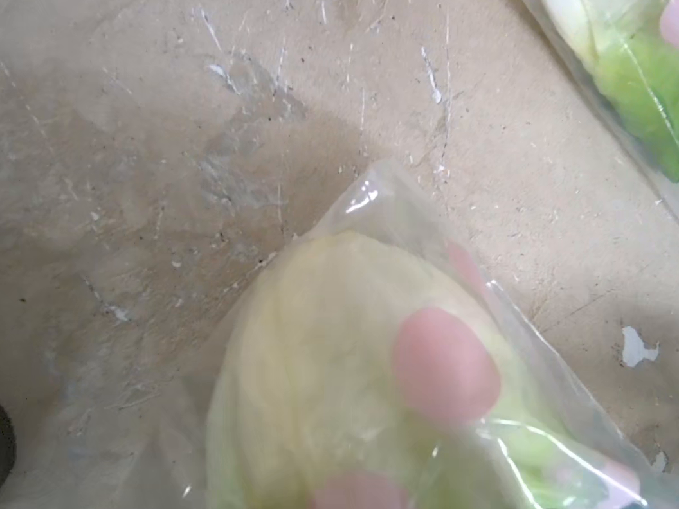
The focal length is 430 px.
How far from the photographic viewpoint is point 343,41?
0.200 metres

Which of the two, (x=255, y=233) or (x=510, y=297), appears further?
(x=510, y=297)

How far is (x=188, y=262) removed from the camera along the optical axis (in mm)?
163

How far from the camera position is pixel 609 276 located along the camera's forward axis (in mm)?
219

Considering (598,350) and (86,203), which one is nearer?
(86,203)

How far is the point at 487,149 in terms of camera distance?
0.692 feet

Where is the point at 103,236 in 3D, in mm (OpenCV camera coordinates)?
(-76, -4, 158)

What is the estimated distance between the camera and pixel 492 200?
20.6cm

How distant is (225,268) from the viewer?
166mm

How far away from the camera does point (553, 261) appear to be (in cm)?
20.9

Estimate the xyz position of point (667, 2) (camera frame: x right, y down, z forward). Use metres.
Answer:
(0.138, -0.100, 0.172)

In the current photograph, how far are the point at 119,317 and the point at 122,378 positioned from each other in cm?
1.9

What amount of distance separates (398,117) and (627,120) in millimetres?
132

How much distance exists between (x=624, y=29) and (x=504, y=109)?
61mm

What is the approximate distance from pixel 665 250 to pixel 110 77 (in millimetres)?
287

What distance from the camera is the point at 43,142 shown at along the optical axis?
0.523 feet

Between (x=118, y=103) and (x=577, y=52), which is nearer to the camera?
(x=118, y=103)

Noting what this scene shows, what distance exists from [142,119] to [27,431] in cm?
10.1

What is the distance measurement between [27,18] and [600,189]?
0.259m

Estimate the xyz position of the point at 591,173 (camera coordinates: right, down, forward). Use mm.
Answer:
(143, -43, 230)

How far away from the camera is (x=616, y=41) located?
19.6 cm

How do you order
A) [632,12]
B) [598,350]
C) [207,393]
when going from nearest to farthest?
[207,393] < [632,12] < [598,350]

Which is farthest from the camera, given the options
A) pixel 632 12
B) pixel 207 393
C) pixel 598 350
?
pixel 598 350
